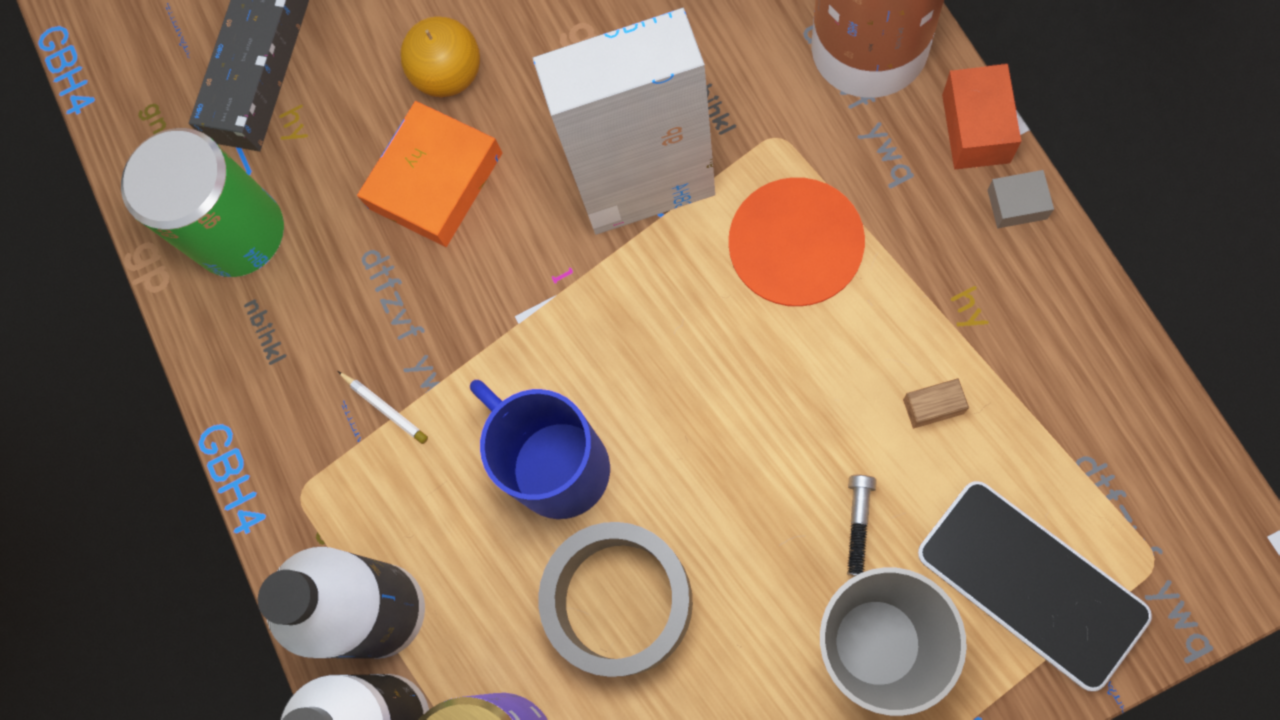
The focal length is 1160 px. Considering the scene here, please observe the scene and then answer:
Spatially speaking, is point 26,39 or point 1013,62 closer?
point 1013,62

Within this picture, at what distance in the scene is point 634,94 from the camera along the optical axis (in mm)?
680

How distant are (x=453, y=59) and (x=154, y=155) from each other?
0.722 ft

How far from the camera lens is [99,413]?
70.23 inches

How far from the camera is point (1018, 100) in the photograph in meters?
1.77

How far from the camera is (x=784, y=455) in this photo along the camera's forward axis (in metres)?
0.81

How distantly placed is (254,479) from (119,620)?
1.03m

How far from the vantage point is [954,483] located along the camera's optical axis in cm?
79.1

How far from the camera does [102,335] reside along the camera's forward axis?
181.6cm

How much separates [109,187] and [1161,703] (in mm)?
1399

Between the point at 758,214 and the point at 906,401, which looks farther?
the point at 758,214

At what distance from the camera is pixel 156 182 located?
78.6 cm

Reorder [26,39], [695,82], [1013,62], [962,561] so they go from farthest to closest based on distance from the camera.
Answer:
1. [26,39]
2. [1013,62]
3. [962,561]
4. [695,82]

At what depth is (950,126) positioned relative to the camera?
0.85 m

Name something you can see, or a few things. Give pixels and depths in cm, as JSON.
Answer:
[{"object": "coaster", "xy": [796, 241], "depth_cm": 84.1}, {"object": "block", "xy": [981, 116], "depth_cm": 82.0}]

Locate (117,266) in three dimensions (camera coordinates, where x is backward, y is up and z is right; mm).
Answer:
(-1844, 148, -828)

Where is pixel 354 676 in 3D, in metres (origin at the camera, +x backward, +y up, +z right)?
(-0.712, -0.194, -0.175)

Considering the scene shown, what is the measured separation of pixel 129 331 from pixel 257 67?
106.9 centimetres
